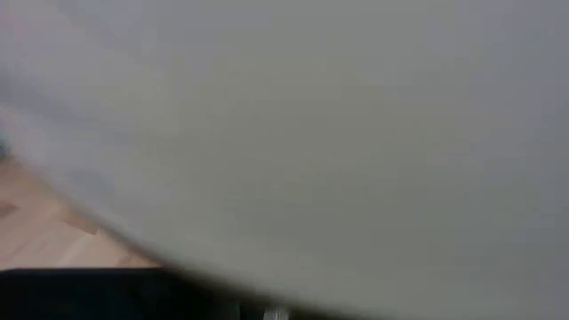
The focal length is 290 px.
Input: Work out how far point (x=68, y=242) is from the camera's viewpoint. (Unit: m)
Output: About 0.284 m.
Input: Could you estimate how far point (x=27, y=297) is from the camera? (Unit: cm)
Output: About 3.7 cm.
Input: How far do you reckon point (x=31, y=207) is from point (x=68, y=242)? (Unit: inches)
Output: About 2.1 in.
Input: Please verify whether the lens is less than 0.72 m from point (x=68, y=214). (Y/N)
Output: Y.
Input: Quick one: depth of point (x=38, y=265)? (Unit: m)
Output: About 0.253 m.
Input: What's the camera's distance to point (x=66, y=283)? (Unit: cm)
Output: About 3.6 cm.
